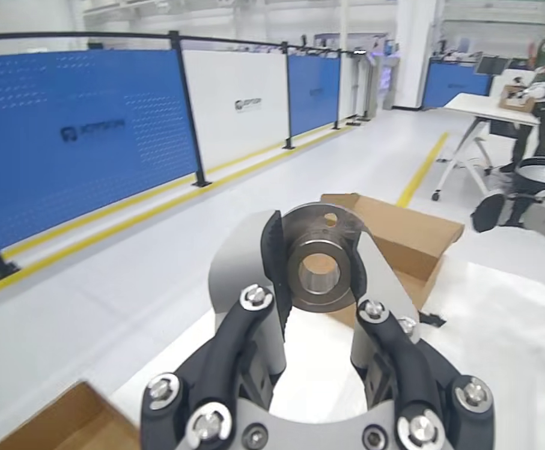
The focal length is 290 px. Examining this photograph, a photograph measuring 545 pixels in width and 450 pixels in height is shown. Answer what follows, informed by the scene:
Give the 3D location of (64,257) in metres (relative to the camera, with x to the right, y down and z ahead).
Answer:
(-1.331, 0.209, 1.941)

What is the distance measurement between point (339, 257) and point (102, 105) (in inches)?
85.33

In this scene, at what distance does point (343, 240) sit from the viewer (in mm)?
128

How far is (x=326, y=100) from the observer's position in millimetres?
4144

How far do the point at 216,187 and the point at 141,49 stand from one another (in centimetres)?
115.7

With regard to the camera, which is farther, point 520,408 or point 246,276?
point 520,408

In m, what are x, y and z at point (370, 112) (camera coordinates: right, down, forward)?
(1.769, -2.054, 5.113)

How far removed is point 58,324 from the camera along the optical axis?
1421mm

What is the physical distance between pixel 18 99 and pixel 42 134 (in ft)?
0.635

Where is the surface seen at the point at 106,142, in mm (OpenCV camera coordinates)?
(-1054, -527, 1946)

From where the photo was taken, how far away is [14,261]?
1805 millimetres

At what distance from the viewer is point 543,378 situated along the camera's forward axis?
36.5cm

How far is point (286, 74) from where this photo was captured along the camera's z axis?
3310 millimetres

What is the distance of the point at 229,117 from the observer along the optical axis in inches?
111.17

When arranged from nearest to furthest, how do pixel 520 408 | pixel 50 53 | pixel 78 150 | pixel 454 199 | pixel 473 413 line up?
pixel 473 413
pixel 520 408
pixel 50 53
pixel 78 150
pixel 454 199

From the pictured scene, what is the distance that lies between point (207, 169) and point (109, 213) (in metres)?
0.918

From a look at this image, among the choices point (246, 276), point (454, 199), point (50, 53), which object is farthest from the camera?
point (454, 199)

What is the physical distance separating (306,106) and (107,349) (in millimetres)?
3509

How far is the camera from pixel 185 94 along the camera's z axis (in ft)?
7.531

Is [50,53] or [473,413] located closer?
[473,413]

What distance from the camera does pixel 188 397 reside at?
0.074m

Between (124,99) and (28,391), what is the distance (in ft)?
5.492

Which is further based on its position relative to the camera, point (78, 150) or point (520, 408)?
point (78, 150)
